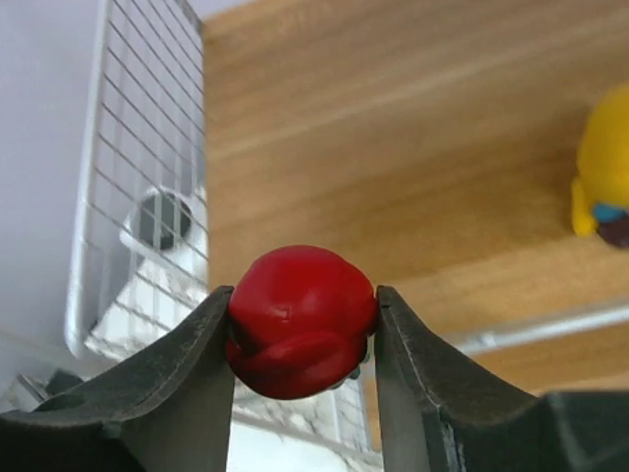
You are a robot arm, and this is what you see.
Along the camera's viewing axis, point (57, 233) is 48.8 cm out.
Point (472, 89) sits 20.5 cm from the camera.
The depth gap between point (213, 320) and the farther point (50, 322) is 40.6 cm.
